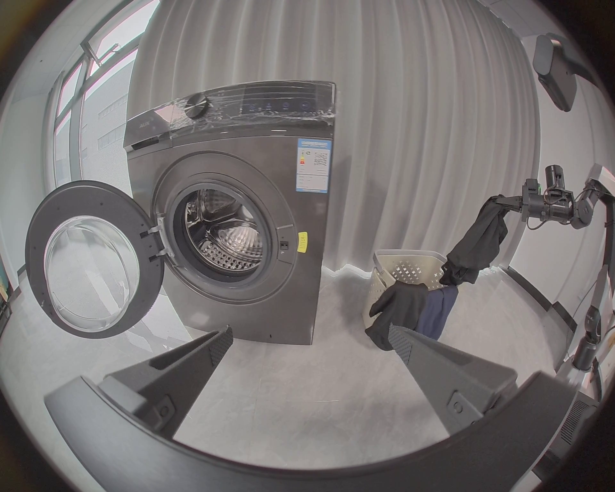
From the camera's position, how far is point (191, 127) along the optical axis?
26.6 cm

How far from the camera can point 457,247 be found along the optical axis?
355 millimetres

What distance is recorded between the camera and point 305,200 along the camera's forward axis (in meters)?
0.348

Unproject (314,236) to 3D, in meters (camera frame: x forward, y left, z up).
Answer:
(0.385, -0.017, 0.021)

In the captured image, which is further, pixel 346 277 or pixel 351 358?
pixel 346 277

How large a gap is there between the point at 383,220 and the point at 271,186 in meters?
0.766

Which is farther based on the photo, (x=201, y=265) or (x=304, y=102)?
(x=201, y=265)

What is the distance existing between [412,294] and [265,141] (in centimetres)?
55.0

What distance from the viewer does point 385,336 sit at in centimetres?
48.4

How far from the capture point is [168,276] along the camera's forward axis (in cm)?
46.8

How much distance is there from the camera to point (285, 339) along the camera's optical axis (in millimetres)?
582

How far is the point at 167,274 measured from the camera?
0.465 meters

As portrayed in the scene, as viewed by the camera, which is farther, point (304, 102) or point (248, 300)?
point (248, 300)

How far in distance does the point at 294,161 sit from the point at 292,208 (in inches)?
3.85

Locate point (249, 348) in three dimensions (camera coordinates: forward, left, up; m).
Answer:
(0.583, 0.231, -0.413)

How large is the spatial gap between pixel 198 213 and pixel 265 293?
1.643ft

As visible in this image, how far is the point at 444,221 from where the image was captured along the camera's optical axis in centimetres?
92.3

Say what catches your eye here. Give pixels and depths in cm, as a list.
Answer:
- washing machine (257, 211): 36.5 cm
- drum (220, 233): 71.0 cm
